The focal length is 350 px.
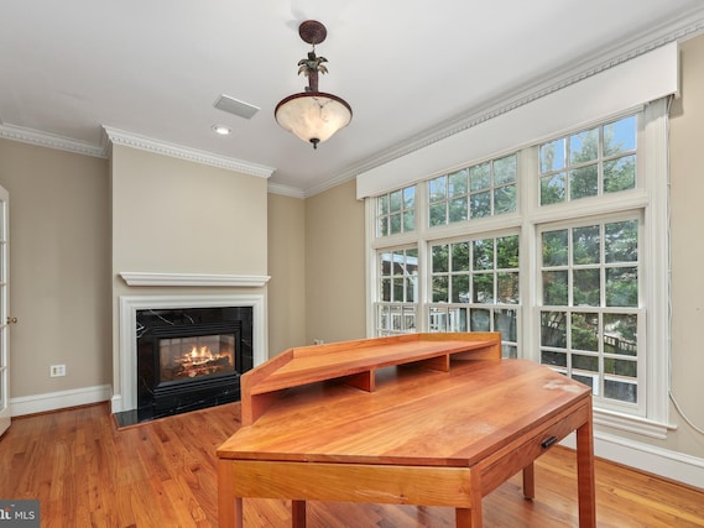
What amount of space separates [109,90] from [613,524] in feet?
13.8

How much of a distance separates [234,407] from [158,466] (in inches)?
47.1

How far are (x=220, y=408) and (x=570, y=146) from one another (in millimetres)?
3831

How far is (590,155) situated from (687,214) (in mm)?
687

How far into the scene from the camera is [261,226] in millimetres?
4287

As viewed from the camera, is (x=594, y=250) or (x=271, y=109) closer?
(x=594, y=250)

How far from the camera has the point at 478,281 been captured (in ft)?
10.2

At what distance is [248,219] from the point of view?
13.7 ft

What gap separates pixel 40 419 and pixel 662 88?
213 inches

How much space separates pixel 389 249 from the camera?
396 centimetres

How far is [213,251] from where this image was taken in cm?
390

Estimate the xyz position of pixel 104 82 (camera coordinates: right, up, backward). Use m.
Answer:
(-1.82, 1.34, -2.56)

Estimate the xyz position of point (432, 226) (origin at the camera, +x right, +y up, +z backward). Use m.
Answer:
(0.81, 0.37, -3.49)

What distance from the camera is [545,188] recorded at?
2.67 meters

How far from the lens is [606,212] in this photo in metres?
2.30

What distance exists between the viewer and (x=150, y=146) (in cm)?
350

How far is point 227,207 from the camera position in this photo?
13.2ft

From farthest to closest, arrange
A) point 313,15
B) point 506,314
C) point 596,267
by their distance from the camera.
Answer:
1. point 506,314
2. point 596,267
3. point 313,15

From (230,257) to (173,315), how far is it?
34.0 inches

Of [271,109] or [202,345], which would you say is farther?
[202,345]

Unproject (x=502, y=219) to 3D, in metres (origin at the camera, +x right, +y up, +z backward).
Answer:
(1.24, 0.37, -2.88)

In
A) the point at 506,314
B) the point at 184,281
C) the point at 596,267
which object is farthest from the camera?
the point at 184,281
